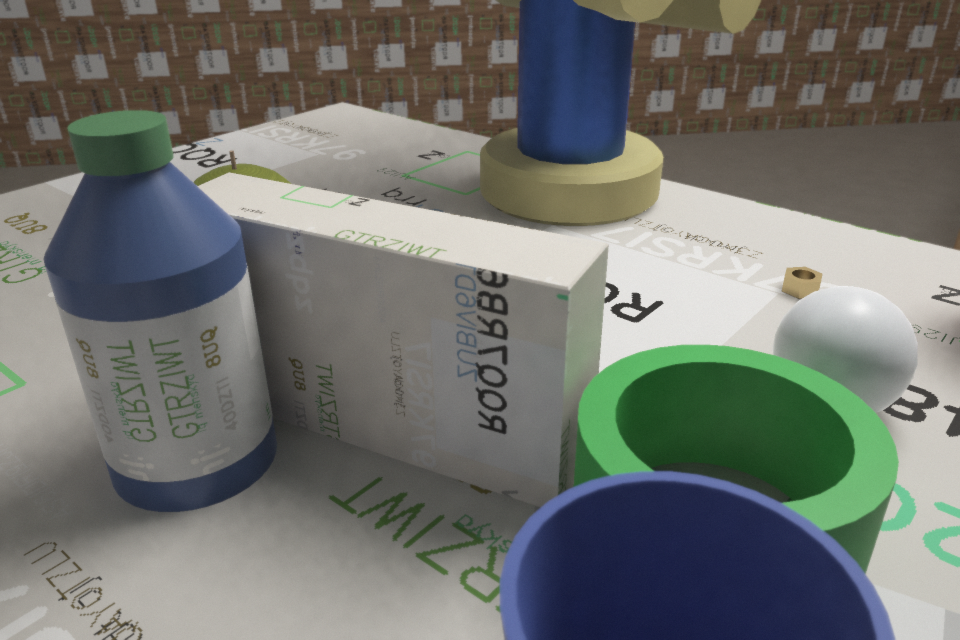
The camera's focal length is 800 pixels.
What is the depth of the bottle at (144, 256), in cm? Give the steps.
Actual size ≈ 14.6 cm
Opposite edges: (102, 113), (218, 502)
Size in pixels = sqrt((218 - 102)^2 + (502 - 113)^2) = 406 px
Distance = focal length * actual size / size in pixels = 800 * 14.6 / 406 = 28.8 cm
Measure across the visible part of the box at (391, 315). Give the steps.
Actual size ≈ 10.1 cm
Opposite edges: (367, 448), (412, 207)
Size in pixels = sqrt((412 - 367)^2 + (448 - 207)^2) = 245 px
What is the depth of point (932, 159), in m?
2.82
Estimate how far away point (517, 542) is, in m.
0.15
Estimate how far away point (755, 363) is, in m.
0.30
